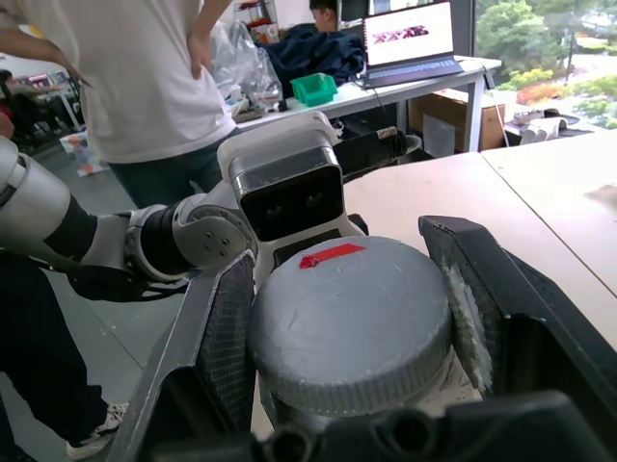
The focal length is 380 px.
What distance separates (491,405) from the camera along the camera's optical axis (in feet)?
0.174

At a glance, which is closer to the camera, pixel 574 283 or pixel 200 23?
pixel 574 283

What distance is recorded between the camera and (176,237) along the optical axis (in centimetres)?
29.6

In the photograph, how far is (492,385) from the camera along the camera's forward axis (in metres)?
0.065

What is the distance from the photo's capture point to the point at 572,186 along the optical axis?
46.8 centimetres

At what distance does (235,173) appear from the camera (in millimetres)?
164

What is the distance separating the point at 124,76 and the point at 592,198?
102.3 centimetres

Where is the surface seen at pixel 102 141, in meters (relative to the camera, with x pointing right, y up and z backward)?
(-0.562, 0.240, -1.068)

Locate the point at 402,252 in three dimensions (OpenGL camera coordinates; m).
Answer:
(0.025, -0.006, -0.095)

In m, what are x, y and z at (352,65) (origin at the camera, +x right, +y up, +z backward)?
(0.206, 0.669, -1.576)

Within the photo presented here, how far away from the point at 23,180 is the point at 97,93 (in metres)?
0.869

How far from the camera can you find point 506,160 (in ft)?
1.855

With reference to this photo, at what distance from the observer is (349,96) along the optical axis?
4.361 feet

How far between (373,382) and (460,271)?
2.7cm

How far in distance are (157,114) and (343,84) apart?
2.544 feet

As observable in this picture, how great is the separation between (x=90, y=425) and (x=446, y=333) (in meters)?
1.272

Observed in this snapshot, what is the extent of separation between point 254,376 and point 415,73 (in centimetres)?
136.2

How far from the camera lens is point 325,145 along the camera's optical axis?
0.163 metres

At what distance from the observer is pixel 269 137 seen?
0.588 ft

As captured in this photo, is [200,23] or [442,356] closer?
[442,356]

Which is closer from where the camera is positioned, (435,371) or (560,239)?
(435,371)

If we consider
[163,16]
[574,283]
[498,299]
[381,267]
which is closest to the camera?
[498,299]

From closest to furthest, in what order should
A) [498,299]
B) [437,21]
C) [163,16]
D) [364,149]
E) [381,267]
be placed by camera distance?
[498,299]
[381,267]
[364,149]
[163,16]
[437,21]
